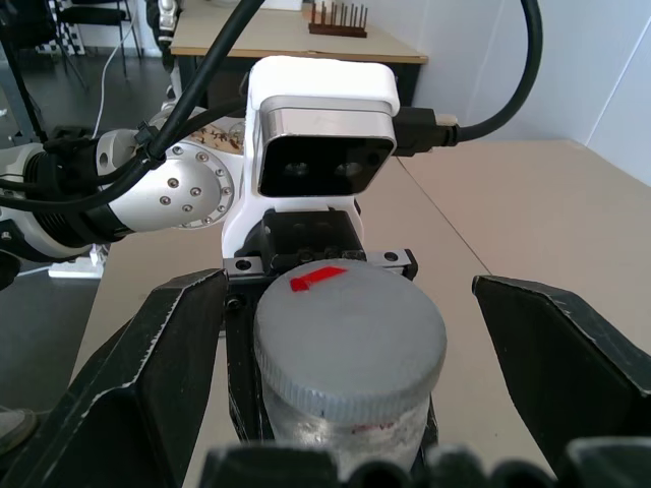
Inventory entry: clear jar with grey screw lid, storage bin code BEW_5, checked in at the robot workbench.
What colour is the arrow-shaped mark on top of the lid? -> Red
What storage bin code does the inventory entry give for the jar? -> BEW_5
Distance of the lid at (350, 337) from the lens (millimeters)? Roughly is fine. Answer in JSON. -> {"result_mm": 91}
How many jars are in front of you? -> One
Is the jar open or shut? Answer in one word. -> Shut
